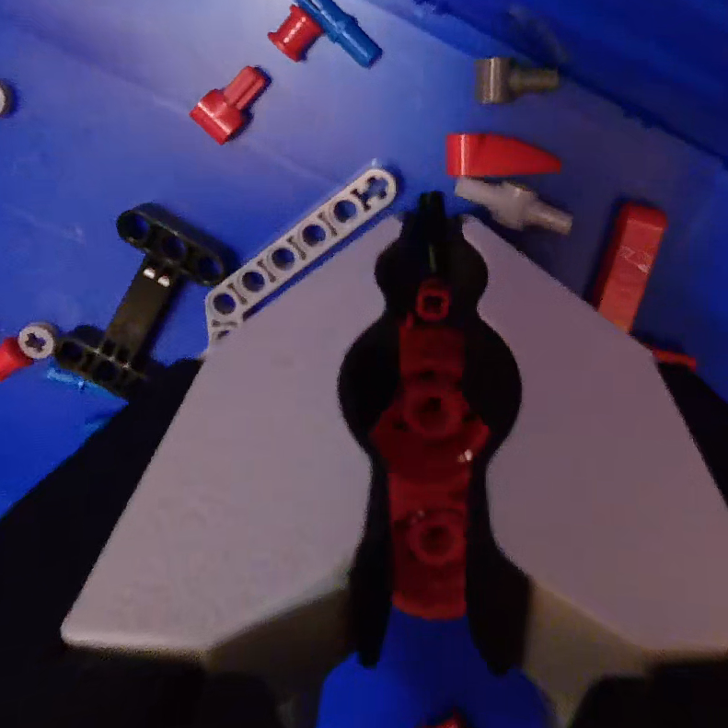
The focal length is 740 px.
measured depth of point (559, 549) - 7.3 centimeters.
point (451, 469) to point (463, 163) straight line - 6.1 centimeters.
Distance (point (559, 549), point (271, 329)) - 5.0 centimeters.
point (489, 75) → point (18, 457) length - 13.7 centimeters.
